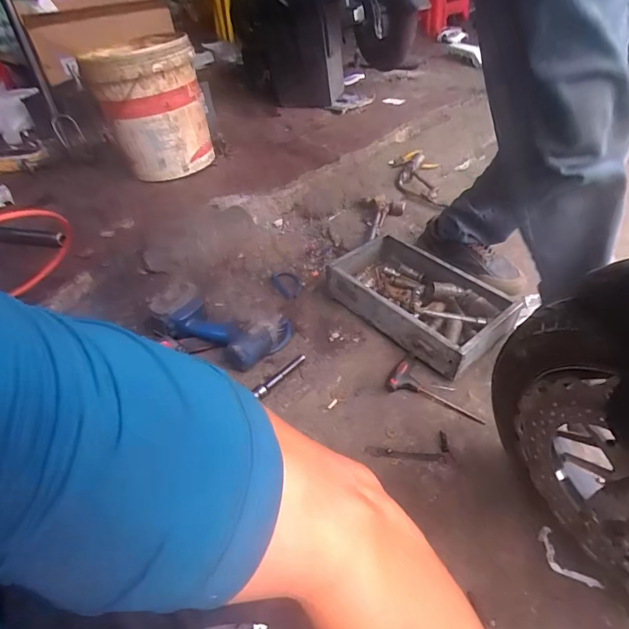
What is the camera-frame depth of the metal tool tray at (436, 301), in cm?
89.2
